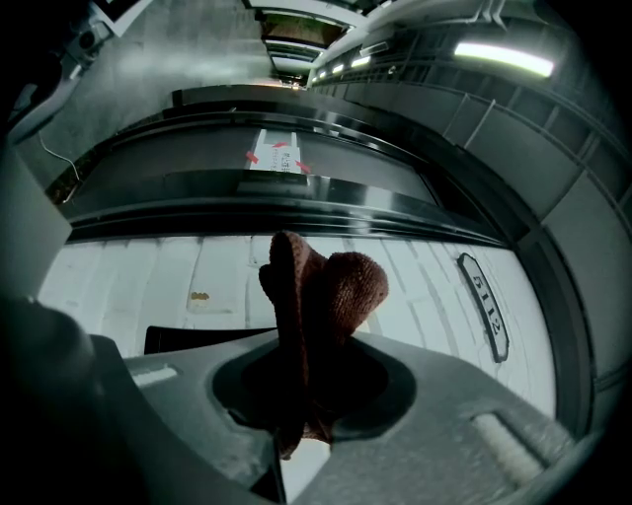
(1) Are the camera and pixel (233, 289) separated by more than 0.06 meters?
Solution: Yes
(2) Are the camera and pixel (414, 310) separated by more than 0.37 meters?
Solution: No
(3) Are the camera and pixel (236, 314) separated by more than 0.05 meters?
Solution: Yes
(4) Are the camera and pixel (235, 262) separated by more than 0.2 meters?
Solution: No
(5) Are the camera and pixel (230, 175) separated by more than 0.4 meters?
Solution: No
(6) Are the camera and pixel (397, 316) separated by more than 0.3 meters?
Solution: No
